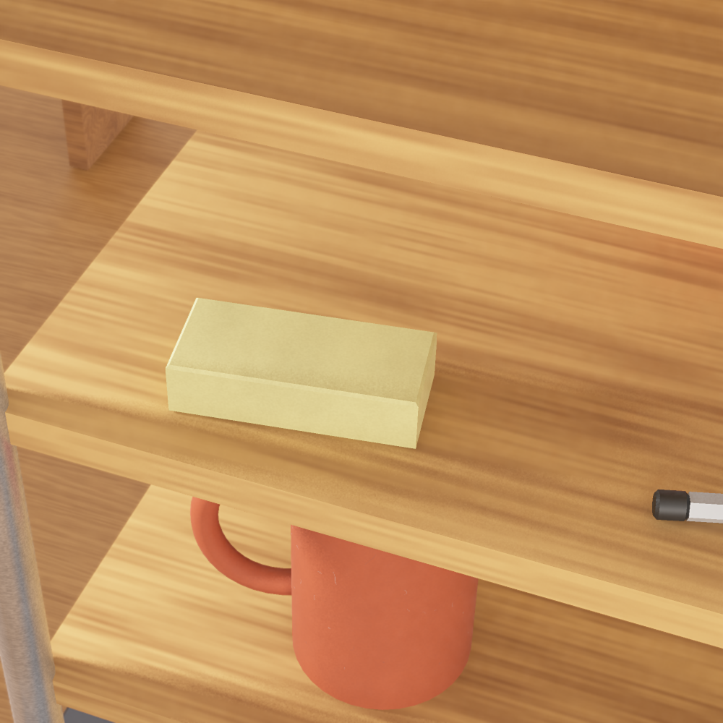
1. What's the block at 302,372's width?
roughly 3.7 centimetres
2. Guess how far the block at 302,372 is from the lens.
roughly 47.2 centimetres
3. How long does the block at 302,372 measure from end to end?
roughly 7.7 centimetres
